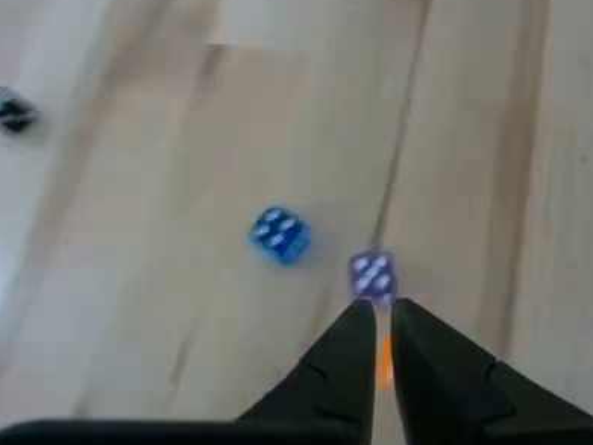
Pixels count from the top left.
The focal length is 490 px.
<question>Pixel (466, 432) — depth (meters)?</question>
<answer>0.061 m</answer>
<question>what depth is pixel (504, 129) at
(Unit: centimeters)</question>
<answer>16.3 cm</answer>
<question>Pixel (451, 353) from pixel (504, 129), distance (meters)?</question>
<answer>0.112 m</answer>
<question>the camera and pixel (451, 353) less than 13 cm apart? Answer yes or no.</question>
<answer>yes</answer>
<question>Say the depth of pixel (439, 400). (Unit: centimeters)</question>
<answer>7.1 cm</answer>
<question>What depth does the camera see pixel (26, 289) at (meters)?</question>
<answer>0.186 m</answer>
